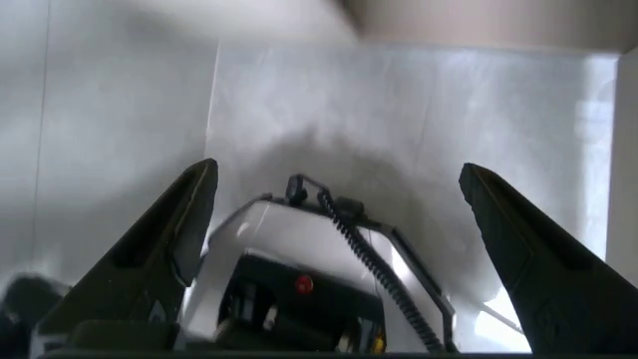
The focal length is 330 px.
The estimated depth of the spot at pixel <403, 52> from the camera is 0.674 meters.
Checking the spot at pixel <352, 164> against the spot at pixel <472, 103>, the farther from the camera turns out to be the spot at pixel <352, 164>.
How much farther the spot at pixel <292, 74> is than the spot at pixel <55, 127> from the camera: 0.207 meters.
